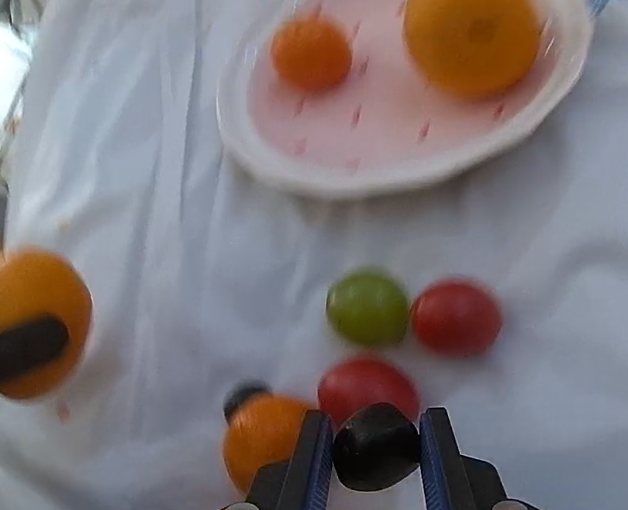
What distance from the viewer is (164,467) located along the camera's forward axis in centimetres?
20.5

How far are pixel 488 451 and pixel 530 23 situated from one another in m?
0.176

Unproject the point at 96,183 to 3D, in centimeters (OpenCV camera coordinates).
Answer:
(-14.8, -5.1, 29.9)

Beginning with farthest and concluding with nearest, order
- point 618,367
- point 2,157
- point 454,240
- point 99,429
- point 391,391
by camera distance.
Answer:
point 2,157 → point 99,429 → point 454,240 → point 391,391 → point 618,367

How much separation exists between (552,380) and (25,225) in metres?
0.374

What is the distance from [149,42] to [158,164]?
146 mm

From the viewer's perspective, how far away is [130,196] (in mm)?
283

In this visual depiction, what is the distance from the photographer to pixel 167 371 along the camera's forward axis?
0.228 m

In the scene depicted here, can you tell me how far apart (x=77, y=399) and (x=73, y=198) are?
0.140 meters

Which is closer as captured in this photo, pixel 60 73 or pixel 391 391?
pixel 391 391

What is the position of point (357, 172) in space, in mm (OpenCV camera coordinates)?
(19, -37, 211)

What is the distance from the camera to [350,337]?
0.184 m

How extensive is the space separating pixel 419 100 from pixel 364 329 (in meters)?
0.122

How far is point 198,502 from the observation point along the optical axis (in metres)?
0.191

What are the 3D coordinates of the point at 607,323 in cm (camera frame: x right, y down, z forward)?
(10.0, 2.2, 14.1)

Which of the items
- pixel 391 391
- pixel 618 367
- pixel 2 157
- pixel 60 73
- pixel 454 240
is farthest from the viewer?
pixel 2 157

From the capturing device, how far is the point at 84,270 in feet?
0.913

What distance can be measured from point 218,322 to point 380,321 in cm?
8.6

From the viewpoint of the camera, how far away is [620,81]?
0.168 meters

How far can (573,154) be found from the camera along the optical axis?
0.556 ft

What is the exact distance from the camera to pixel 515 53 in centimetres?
17.8

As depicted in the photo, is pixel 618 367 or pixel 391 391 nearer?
pixel 618 367

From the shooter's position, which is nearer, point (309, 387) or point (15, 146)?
point (309, 387)
